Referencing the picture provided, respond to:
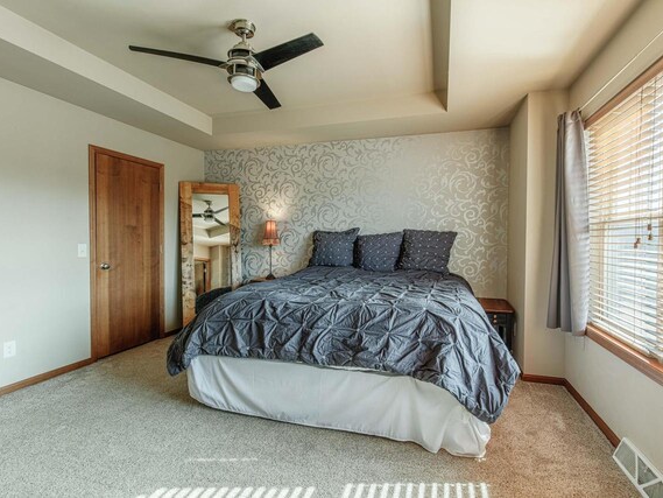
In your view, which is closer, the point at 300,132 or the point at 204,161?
the point at 300,132

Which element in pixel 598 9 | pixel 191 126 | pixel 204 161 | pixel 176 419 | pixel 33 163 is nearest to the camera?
pixel 598 9

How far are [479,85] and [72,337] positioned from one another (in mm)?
4012

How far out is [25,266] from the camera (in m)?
2.71

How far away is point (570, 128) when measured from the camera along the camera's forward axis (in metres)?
2.14

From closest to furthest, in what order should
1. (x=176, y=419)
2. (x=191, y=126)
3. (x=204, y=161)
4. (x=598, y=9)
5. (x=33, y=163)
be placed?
(x=598, y=9), (x=176, y=419), (x=33, y=163), (x=191, y=126), (x=204, y=161)

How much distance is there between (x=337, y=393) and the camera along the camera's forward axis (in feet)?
6.30

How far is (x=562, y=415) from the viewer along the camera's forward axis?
6.78ft

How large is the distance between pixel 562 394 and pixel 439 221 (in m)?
1.88

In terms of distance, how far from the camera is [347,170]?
12.7ft

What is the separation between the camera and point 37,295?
2.80 m

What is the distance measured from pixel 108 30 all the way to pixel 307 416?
9.21ft

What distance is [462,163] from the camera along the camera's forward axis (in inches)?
135

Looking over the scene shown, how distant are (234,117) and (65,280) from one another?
225cm

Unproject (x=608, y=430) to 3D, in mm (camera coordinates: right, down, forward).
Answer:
(1583, 1035, 1800)

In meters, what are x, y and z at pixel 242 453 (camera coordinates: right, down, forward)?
(-0.47, 1.09, 1.80)

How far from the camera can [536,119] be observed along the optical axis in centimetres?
254

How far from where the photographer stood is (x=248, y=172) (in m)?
4.33

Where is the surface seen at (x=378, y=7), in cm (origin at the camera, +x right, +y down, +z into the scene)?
(28, -143, 194)

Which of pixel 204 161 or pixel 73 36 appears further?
pixel 204 161

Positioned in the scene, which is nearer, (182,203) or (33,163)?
(33,163)

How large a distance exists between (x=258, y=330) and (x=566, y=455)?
1.82 meters

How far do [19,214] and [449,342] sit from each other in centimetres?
327
